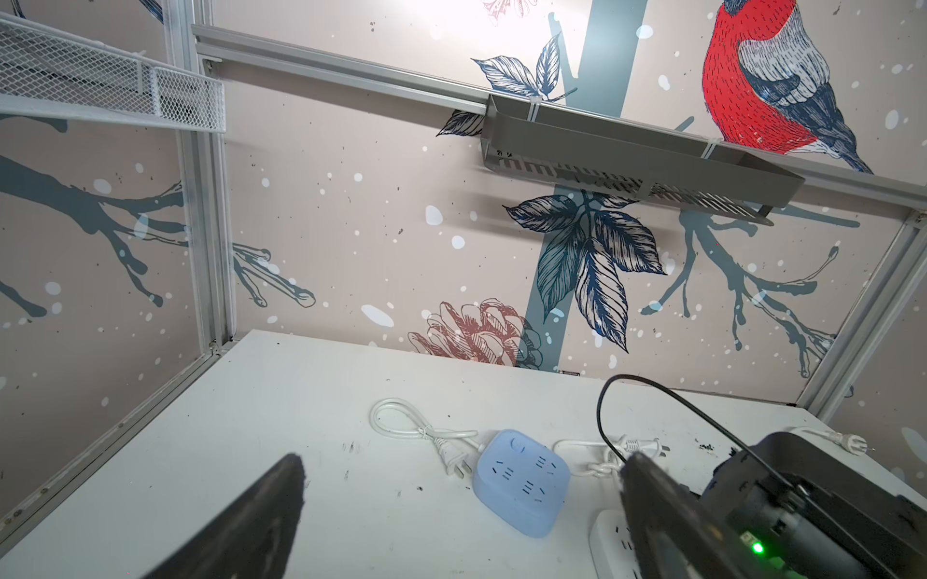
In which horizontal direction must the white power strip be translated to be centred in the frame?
left
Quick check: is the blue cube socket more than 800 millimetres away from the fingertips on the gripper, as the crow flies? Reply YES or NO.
NO
